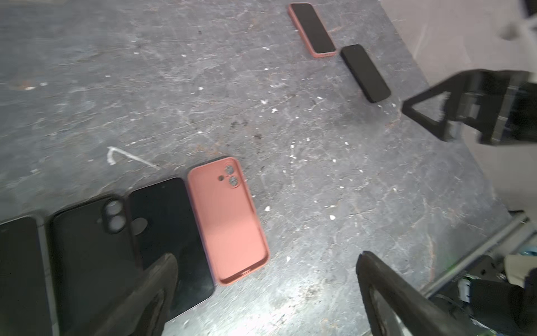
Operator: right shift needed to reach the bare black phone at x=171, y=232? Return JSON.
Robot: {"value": false}
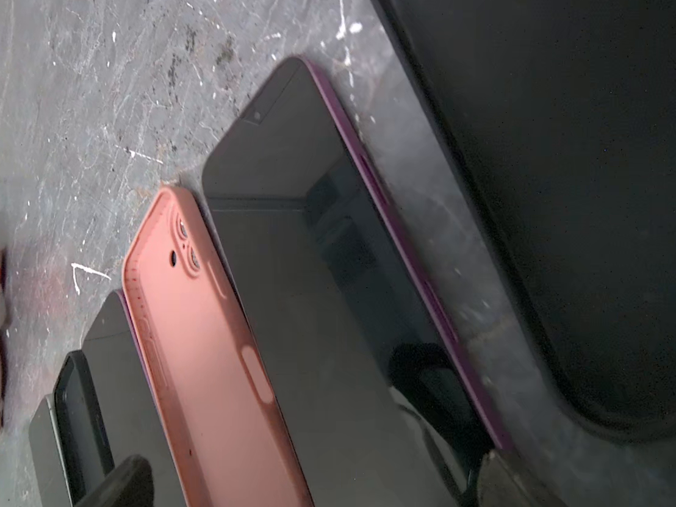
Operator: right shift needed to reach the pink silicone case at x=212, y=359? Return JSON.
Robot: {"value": false}
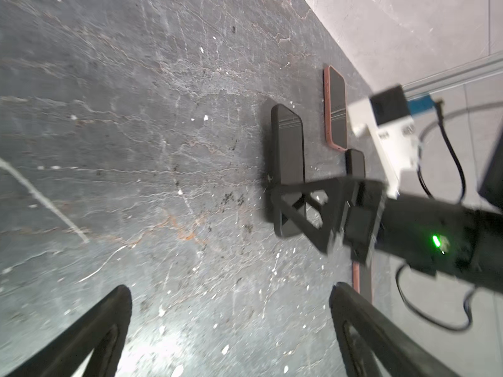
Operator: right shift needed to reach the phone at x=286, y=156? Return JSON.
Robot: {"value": true}
